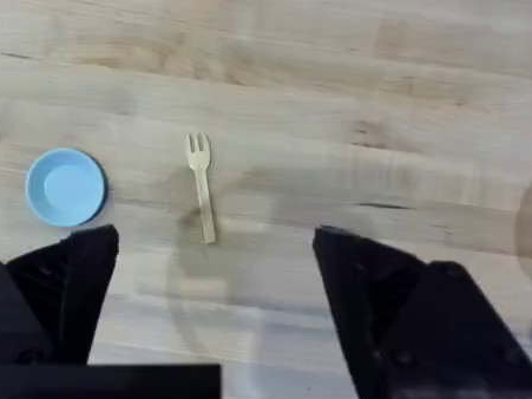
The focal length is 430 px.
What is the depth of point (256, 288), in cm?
44.5
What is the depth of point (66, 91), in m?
0.44
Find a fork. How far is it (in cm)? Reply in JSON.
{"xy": [203, 187], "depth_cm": 43.8}
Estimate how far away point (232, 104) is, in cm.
44.2
